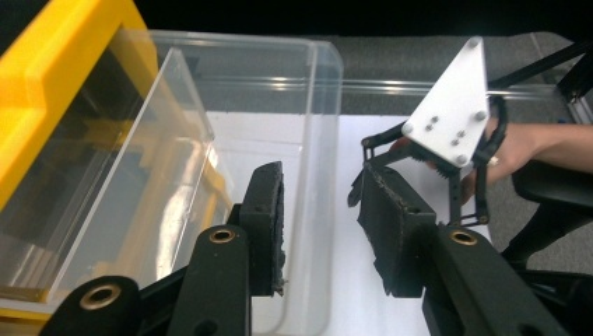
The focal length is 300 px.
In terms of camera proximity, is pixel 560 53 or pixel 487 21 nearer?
pixel 560 53

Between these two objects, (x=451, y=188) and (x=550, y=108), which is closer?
(x=451, y=188)

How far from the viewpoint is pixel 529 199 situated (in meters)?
0.383

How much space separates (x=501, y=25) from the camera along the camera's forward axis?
4.142 ft

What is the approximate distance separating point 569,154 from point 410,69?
3.856 feet

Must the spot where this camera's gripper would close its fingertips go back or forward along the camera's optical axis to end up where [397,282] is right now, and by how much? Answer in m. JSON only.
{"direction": "back", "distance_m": 0.035}

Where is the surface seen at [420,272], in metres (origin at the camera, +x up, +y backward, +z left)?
(-0.027, -0.078, -0.032)

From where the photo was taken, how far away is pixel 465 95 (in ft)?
0.739

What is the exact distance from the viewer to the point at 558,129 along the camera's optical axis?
33.0 cm

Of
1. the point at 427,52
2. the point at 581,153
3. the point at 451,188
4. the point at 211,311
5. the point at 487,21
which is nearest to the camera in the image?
the point at 211,311

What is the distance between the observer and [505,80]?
50.85 inches

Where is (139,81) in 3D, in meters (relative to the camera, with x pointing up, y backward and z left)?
(0.048, -0.168, 0.088)

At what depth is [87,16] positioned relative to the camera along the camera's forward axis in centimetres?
12.0

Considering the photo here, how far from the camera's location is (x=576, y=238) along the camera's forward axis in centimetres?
105.4

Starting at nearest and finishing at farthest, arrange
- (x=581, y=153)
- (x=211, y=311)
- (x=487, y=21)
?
(x=211, y=311) → (x=581, y=153) → (x=487, y=21)

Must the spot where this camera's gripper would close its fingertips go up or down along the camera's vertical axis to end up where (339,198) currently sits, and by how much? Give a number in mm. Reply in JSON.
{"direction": "down", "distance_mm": 33}

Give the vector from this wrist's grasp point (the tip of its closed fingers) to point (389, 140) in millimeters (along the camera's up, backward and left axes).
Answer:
(35, -196, -85)

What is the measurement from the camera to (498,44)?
145.8 cm

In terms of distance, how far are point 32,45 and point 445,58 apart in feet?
5.323

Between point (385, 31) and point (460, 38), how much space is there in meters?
0.437

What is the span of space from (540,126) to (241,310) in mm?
398

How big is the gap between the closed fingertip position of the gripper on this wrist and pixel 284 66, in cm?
6.1

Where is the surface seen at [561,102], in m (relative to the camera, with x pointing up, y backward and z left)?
(0.281, -1.294, -1.138)

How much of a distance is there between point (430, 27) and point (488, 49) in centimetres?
36.9

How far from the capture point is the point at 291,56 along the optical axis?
12.9 cm

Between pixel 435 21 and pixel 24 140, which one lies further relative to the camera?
pixel 435 21
